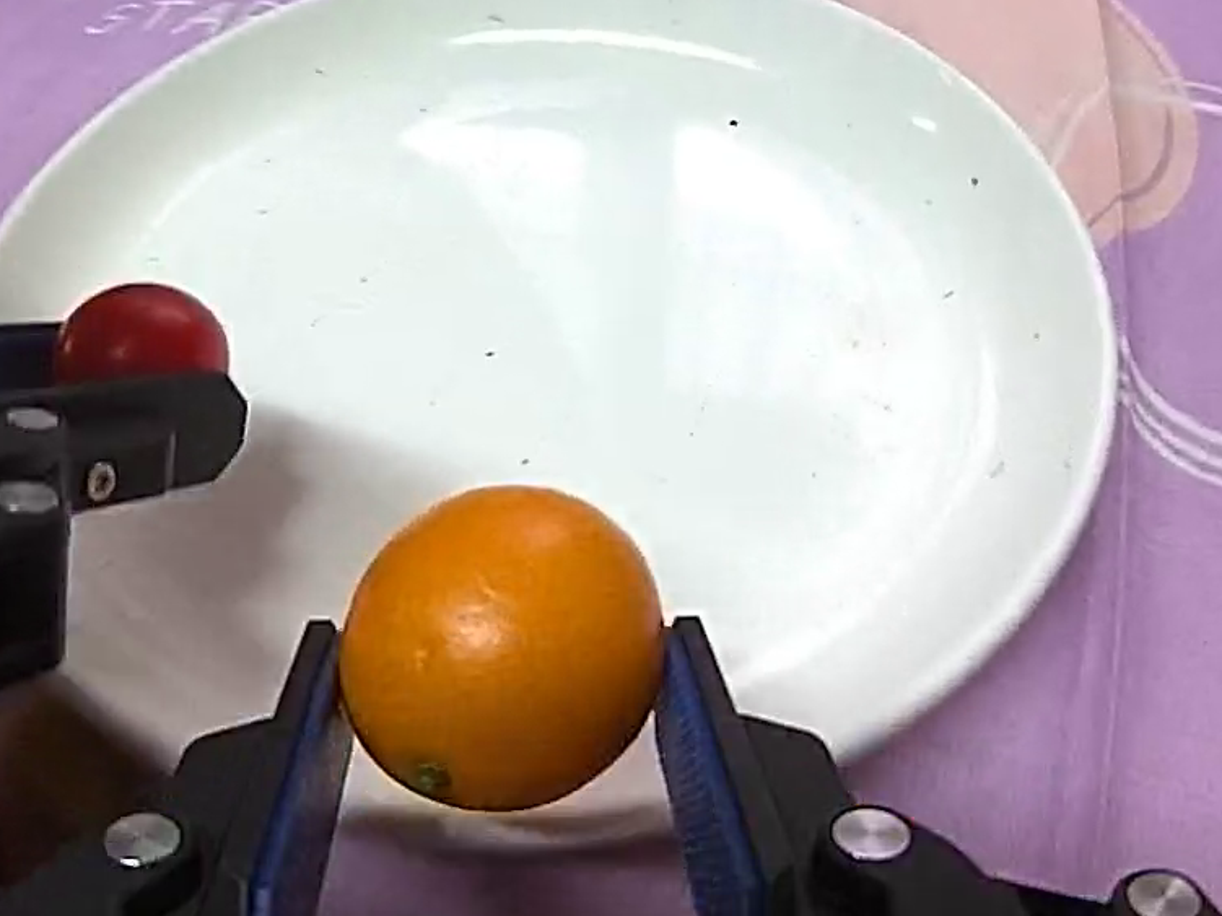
**Question:** To reach the small red tomato at (139, 327), does the small orange at (501, 628) need to go left or right, judging by the image?
**Answer:** left

**Question:** To reach the small red tomato at (139, 327), does the white plate at (682, 246) need to go left or right, judging by the image?
**Answer:** left

**Question:** Is the width of the small orange at (501, 628) smaller than 6 cm?
**Answer:** Yes

**Question:** depth check: moving the small red tomato at (139, 327) to the small orange at (501, 628), does it go closer to the camera or farther from it?
**Answer:** closer

**Question:** On the screen, to get to the small orange at (501, 628), which vertical direction does the white plate at (682, 246) need to take?
**Answer:** down

**Question:** Which is it for the small orange at (501, 628) to reach the white plate at (682, 246): farther from the camera, or closer to it?
**Answer:** farther

**Question:** Starting from the small red tomato at (139, 327), which way in the image do you go to reach the small orange at (501, 628): up or down?
**Answer:** down

